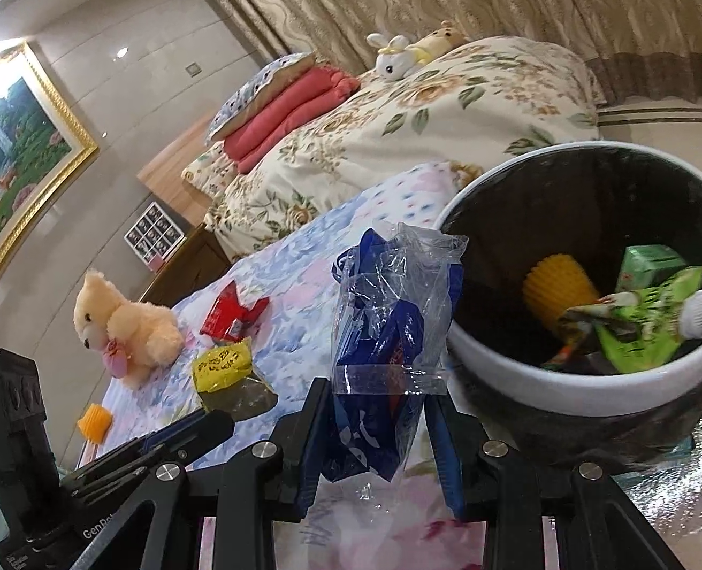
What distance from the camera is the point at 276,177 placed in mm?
1028

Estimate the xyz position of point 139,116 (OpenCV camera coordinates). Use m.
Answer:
(-1.202, -0.957, 1.393)

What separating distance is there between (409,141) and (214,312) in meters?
0.559

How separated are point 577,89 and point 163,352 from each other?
1112mm

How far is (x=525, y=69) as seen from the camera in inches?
22.27

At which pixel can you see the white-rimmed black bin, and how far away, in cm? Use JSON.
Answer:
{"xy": [572, 384], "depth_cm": 9.3}

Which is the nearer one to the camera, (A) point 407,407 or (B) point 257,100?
(A) point 407,407

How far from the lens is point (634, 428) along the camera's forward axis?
86 mm

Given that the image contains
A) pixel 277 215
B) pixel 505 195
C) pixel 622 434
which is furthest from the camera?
pixel 277 215

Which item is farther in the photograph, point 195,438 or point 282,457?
point 195,438

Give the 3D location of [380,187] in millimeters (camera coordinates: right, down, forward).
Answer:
(36, -124, 406)

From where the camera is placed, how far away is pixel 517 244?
0.785 feet

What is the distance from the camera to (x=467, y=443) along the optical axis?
0.238 feet

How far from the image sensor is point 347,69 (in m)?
1.674

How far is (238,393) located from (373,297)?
0.358 feet

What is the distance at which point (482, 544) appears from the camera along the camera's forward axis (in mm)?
101

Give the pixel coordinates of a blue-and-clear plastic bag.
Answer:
[390,331]

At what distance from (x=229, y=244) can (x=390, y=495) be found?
1371 mm

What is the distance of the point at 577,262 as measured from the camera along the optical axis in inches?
9.36
